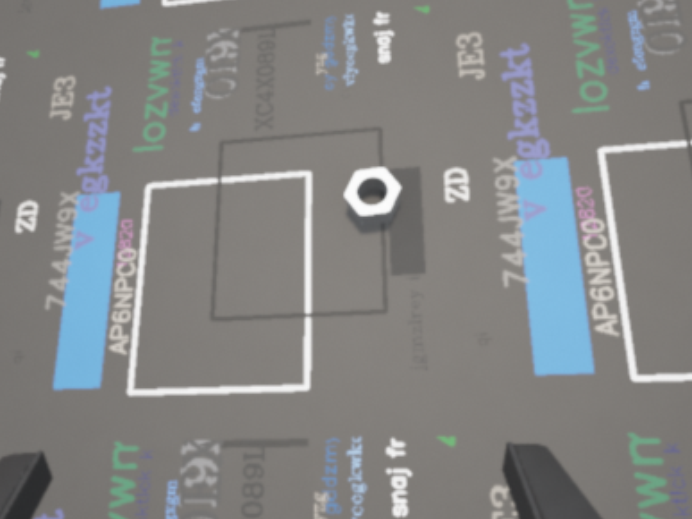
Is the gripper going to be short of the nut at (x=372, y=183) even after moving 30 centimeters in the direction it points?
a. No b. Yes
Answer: a.
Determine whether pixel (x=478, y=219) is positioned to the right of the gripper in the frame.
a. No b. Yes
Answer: b.
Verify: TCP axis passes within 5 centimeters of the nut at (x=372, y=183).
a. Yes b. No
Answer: a.
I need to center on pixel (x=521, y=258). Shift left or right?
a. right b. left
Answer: a.
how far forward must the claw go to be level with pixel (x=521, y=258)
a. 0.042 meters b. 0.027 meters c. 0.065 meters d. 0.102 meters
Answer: d.
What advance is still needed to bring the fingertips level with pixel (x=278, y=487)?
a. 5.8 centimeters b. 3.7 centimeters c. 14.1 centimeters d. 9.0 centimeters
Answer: a.
